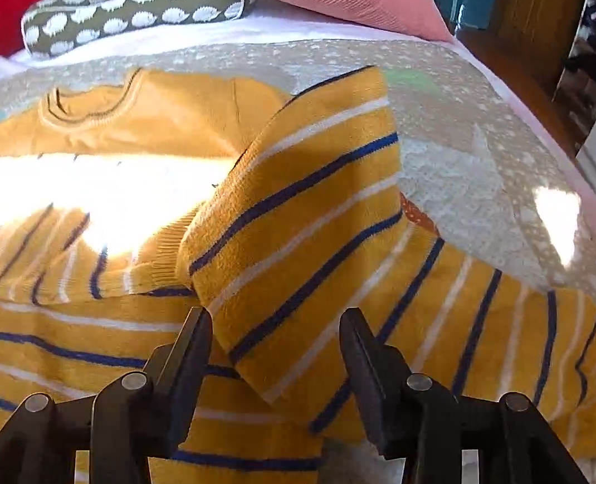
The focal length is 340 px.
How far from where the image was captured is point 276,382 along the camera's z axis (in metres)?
0.136

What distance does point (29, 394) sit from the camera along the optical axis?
0.119 meters

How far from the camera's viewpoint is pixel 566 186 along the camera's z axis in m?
0.232

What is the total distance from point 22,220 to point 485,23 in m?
3.283

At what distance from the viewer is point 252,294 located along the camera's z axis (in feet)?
0.462

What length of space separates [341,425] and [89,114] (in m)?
0.318

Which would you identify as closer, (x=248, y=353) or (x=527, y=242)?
(x=248, y=353)

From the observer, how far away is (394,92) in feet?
0.969

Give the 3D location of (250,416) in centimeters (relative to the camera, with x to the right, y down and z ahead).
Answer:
(-1.9, 7.3, 13.0)

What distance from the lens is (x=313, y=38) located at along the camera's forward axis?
406 millimetres

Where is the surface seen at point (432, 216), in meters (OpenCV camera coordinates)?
(0.088, -0.016, 0.210)

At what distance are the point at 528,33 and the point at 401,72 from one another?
242.7 cm

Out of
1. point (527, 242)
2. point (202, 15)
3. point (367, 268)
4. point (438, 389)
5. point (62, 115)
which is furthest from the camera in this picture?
point (202, 15)

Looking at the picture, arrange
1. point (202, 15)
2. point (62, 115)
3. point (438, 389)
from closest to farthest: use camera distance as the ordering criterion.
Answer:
1. point (438, 389)
2. point (62, 115)
3. point (202, 15)

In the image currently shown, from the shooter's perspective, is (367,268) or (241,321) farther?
(367,268)

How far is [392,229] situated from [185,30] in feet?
1.523

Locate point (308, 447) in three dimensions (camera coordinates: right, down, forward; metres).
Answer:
(0.005, 0.084, 0.122)

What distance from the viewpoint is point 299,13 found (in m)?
0.493

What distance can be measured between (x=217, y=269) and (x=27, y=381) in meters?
0.120

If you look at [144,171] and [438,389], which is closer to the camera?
[438,389]

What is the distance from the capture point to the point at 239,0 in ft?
1.472

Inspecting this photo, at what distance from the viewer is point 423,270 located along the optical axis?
0.175 metres

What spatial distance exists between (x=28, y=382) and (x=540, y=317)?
0.274 m
